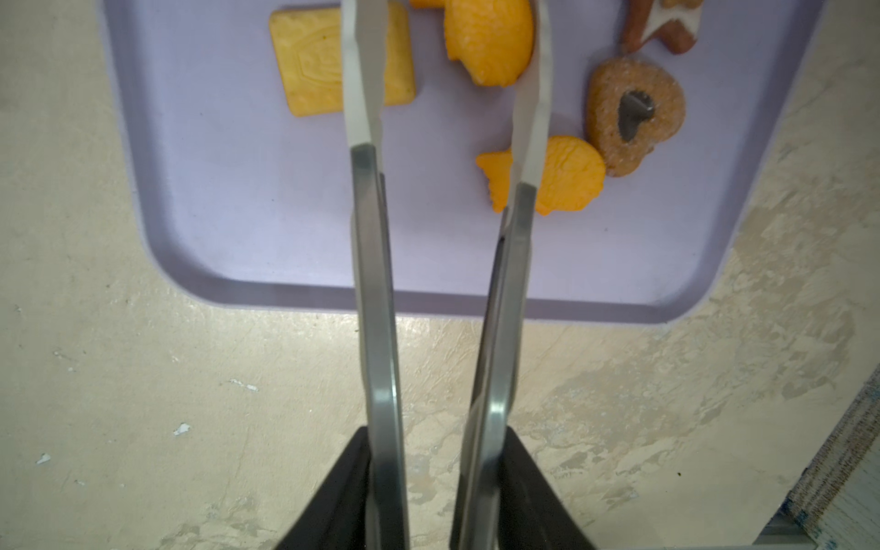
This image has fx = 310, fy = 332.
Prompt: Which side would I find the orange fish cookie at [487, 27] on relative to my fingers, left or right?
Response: right

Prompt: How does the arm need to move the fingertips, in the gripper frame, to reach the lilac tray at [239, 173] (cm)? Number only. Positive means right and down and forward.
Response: -9.7, -6.1, 9.2

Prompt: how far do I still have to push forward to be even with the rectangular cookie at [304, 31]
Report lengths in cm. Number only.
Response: 9.5

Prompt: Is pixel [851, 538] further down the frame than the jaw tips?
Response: yes

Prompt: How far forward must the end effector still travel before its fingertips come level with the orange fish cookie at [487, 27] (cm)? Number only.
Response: 8.5

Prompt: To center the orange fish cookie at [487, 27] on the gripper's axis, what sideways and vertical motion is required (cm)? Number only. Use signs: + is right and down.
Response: 1.9, -11.4

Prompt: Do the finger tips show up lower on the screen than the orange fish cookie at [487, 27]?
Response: yes

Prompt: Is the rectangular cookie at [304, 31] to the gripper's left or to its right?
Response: left

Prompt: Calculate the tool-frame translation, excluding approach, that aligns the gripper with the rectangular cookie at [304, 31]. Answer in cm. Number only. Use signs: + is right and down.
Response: -5.6, -11.4

